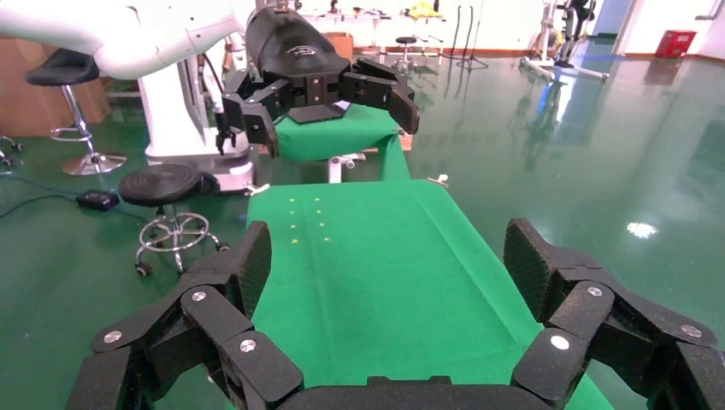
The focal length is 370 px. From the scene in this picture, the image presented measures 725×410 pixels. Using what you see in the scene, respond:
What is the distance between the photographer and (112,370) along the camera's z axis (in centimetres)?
7.7

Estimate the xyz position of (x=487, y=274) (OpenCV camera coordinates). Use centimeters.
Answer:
(25.3, 13.5, 76.9)

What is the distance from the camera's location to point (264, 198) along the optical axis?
3.343 ft

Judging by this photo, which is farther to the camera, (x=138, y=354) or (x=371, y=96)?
(x=371, y=96)

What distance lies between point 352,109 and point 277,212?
3.171ft

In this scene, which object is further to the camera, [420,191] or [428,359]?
[420,191]

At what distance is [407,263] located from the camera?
79.4cm

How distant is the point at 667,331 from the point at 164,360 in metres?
0.12

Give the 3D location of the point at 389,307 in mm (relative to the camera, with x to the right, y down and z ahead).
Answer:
(45, 183, 690)

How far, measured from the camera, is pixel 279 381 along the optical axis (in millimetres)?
74

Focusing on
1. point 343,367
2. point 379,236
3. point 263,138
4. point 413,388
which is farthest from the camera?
point 379,236

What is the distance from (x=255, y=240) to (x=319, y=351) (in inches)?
20.77

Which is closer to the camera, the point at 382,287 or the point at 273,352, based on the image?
the point at 273,352

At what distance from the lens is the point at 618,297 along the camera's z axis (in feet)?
0.33

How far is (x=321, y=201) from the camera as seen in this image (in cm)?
100.6

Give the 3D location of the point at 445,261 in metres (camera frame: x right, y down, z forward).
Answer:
(0.173, 0.113, 0.799)

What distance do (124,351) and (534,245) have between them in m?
0.12

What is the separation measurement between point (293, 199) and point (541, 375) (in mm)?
968

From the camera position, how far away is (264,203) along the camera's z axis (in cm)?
99.5

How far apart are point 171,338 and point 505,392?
7.8 cm

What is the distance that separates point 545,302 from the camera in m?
0.12

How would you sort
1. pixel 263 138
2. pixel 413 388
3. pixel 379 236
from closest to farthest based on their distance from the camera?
pixel 413 388, pixel 263 138, pixel 379 236

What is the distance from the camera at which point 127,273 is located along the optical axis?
1613mm
